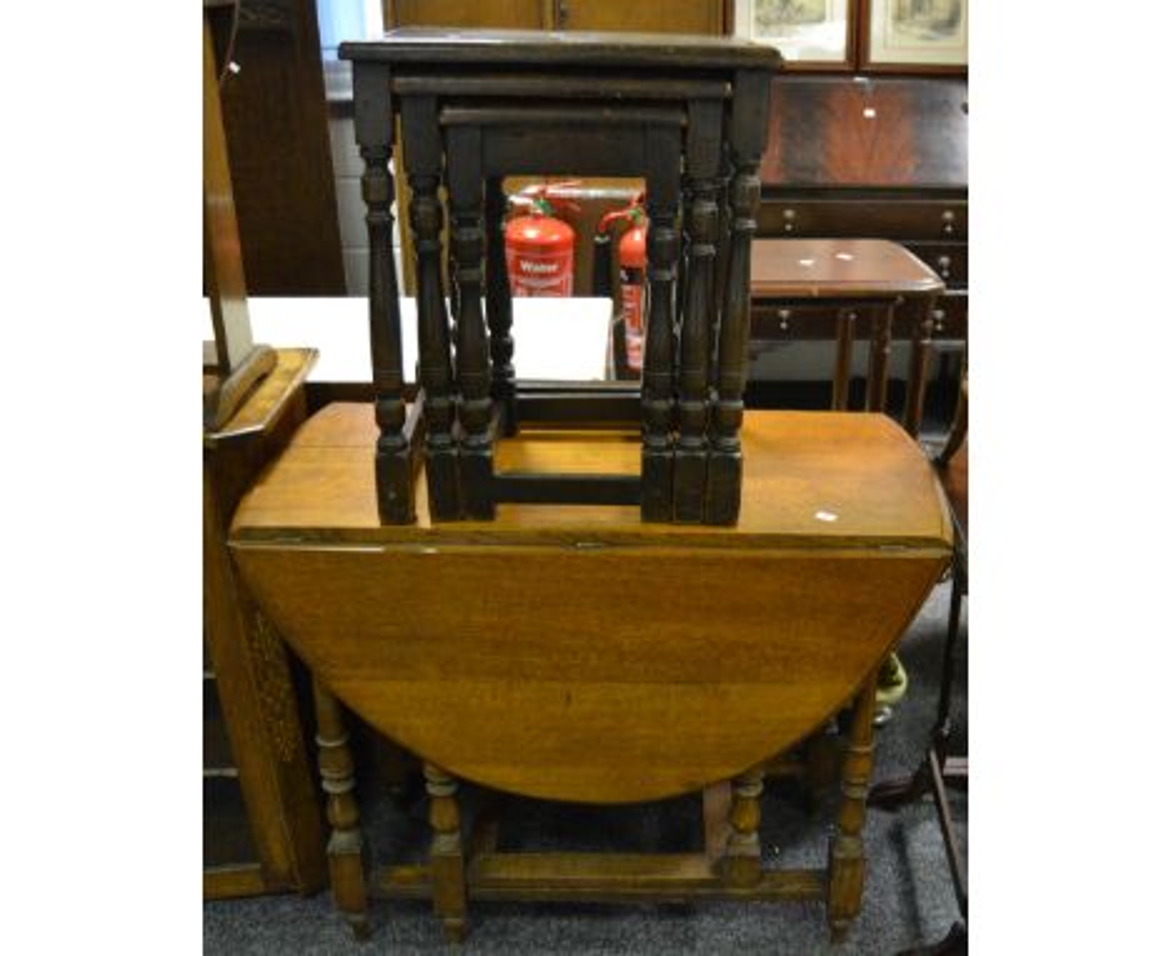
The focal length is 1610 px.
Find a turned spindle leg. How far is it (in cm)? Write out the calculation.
Position in the image: (384, 294)
Opposite edges: (369, 63), (399, 524)
Apparent size = √((399 - 369)² + (524 - 63)²) = 462 px
Real size ≈ 53.1 cm
Distance from the camera = focal length × real size / apparent size = 1610 × 53.1 / 462 = 185.0 cm
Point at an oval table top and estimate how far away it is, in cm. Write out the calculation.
Position in the image: (601, 601)
Opposite edges: (266, 611), (932, 586)
Apparent size = √((932 - 266)² + (611 - 586)²) = 666 px
Real size ≈ 82.2 cm
Distance from the camera = focal length × real size / apparent size = 1610 × 82.2 / 666 = 198.7 cm
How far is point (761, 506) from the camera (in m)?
1.967
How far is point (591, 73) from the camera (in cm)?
173.8
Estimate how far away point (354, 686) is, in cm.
201.8
